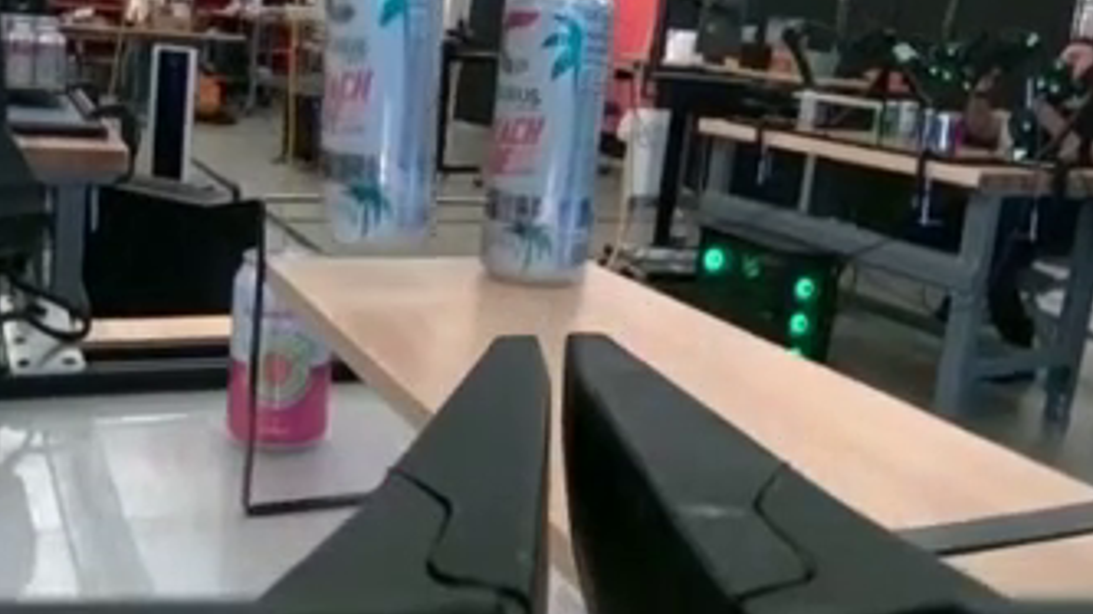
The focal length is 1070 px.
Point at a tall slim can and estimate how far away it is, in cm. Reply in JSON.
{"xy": [382, 87], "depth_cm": 49.7}
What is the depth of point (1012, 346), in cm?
357.2
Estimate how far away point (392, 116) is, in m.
0.499
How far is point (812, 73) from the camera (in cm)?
409.9
